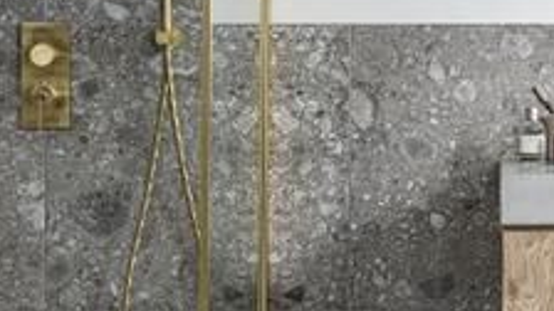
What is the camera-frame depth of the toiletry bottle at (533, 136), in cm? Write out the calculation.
Opposite edges: (532, 106), (531, 160)
Actual size parallel to the image plane ≈ 11.7 cm
Apparent size = √((532 - 531)² + (160 - 106)²) = 54 px
Focal length ≈ 2430 px
Distance from the camera = focal length × actual size / apparent size = 2430 × 11.7 / 54 = 526.5 cm
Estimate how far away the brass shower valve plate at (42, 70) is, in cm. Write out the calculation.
Opposite edges: (45, 21), (45, 132)
Actual size parallel to the image plane ≈ 24.1 cm
Apparent size = 132 - 21 = 111 px
Distance from the camera = focal length × actual size / apparent size = 2430 × 24.1 / 111 = 527.6 cm
